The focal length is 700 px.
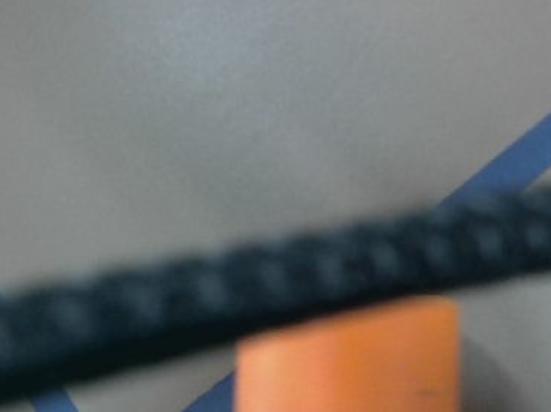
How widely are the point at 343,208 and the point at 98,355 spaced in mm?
76

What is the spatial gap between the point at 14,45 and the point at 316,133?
0.097m

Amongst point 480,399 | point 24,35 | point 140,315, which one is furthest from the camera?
point 24,35

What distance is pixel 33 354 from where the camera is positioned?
16.0cm

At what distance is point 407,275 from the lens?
17.2 cm

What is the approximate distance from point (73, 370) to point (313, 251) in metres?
0.071

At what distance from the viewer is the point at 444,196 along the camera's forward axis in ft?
0.584

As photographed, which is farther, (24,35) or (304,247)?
(24,35)

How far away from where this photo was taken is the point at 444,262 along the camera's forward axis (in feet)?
0.568

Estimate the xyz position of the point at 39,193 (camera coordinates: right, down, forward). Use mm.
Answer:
(-68, -4, 206)

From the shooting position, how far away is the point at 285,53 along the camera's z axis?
195 millimetres

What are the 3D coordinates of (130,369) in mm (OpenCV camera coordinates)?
(-39, 44, 188)

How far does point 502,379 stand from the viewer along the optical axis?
166mm

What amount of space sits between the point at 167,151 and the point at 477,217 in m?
0.086

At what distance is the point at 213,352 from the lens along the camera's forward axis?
18.2cm

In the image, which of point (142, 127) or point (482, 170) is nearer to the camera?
point (482, 170)

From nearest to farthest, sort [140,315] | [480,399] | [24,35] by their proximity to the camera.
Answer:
[480,399] → [140,315] → [24,35]

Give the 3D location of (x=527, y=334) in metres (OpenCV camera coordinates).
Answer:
(0.061, 0.031, 0.166)

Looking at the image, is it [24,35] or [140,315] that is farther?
[24,35]

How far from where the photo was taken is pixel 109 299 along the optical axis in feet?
0.613

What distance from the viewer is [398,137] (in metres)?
0.184

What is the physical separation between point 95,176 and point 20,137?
2.8 centimetres

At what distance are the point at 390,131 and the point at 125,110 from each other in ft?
0.249
